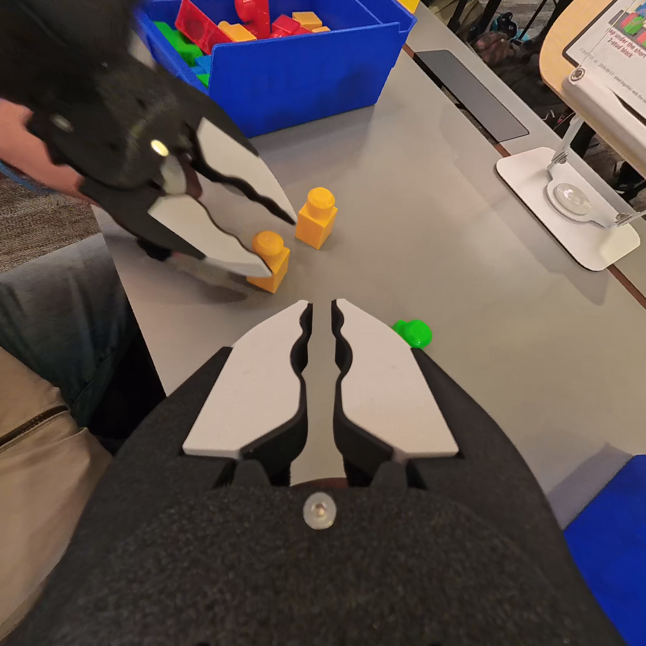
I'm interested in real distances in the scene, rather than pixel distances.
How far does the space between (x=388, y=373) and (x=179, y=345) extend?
21.6 cm

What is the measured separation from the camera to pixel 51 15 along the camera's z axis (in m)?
0.08

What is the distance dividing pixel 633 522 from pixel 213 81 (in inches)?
21.05

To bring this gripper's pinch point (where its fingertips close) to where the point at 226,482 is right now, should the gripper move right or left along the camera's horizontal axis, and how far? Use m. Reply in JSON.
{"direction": "left", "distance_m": 0.021}

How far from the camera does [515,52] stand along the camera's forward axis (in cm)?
224.1

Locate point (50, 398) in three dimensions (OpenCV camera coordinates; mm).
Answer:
(-293, 81, 291)

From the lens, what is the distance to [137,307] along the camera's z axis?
9.71 inches

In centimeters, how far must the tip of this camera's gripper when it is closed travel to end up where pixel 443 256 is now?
26.3

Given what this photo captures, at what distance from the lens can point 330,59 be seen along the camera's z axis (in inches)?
12.65

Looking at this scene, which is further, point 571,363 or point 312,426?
point 571,363

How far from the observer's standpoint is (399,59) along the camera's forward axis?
506 mm

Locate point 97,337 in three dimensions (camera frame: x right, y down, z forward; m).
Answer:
(-0.340, 0.022, 0.410)

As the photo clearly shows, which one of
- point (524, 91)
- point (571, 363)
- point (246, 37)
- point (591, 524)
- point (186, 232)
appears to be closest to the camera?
point (186, 232)

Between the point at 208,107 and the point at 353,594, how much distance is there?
0.792 feet

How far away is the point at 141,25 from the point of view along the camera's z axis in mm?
313

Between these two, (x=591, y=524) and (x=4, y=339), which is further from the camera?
(x=4, y=339)

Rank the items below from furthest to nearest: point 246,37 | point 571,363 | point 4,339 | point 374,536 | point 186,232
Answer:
point 246,37
point 4,339
point 571,363
point 186,232
point 374,536

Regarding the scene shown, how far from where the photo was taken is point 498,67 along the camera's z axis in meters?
2.19

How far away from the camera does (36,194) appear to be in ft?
3.41

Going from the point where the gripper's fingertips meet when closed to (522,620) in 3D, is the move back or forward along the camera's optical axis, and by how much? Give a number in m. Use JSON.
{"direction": "back", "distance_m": 0.106}

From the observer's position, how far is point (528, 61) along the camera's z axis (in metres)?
2.25

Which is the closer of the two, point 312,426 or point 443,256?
point 312,426

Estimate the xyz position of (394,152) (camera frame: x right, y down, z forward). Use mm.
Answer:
(107, -253, 402)

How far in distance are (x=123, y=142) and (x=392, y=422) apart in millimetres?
198

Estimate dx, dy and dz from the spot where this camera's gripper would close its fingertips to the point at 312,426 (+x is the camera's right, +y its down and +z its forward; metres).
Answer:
(-0.009, 0.100, 0.094)

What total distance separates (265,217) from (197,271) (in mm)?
101

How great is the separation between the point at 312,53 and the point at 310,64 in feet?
0.04
